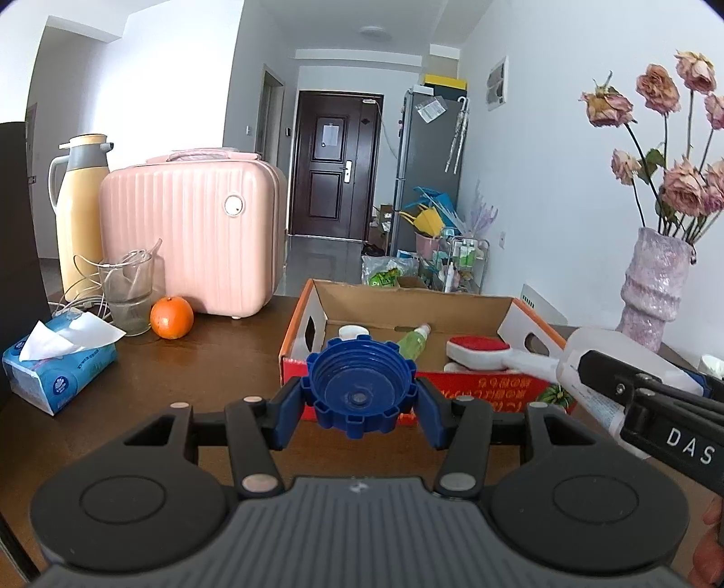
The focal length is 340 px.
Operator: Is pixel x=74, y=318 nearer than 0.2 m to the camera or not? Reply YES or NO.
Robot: NO
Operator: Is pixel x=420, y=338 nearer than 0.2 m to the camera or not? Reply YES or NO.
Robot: NO
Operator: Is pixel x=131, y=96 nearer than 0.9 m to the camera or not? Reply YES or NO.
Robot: NO
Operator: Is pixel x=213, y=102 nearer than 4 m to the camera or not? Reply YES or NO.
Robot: YES
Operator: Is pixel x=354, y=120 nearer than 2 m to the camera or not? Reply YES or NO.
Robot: NO
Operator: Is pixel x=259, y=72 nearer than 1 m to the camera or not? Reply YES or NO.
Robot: NO
